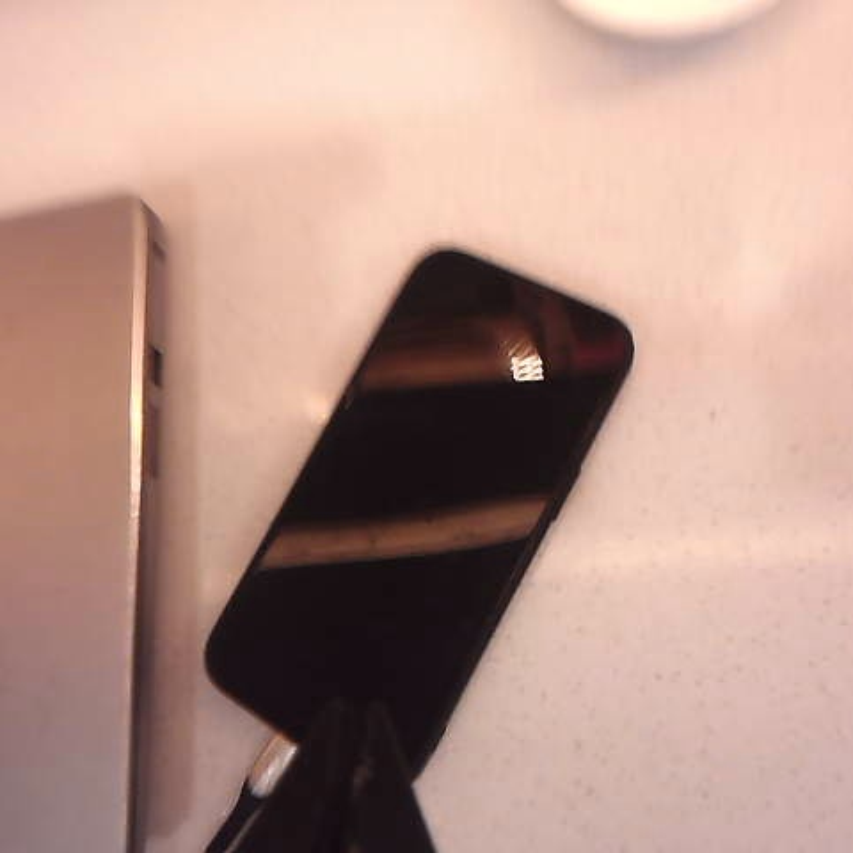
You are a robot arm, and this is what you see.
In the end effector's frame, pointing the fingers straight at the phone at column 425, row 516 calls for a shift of 0.003 m right and 0.076 m down.
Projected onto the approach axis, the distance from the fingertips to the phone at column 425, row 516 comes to 0.139 m.
